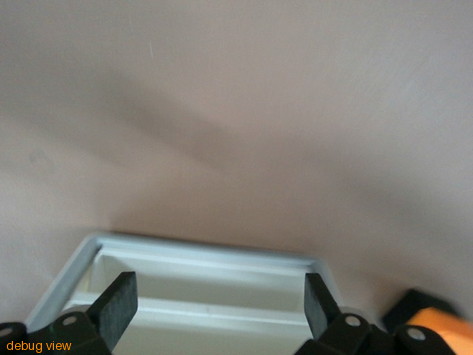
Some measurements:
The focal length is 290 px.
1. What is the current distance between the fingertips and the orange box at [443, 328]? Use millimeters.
About 319 millimetres.
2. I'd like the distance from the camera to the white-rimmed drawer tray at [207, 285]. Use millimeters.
Close to 351 millimetres.
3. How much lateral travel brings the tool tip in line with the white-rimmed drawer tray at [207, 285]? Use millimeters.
Just about 29 millimetres left.
